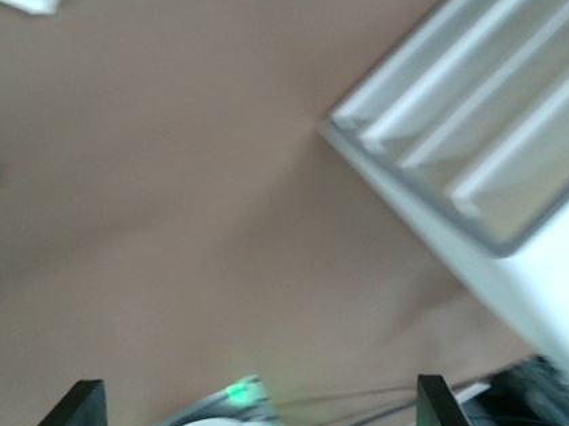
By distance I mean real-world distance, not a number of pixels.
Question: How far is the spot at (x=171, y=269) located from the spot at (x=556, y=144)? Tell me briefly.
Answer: I get 38.2 centimeters.

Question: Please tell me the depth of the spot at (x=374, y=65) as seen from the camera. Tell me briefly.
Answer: 52.9 centimeters or so.

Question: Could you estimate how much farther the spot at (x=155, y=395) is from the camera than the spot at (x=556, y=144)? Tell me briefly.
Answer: Roughly 29.1 centimeters farther from the camera.

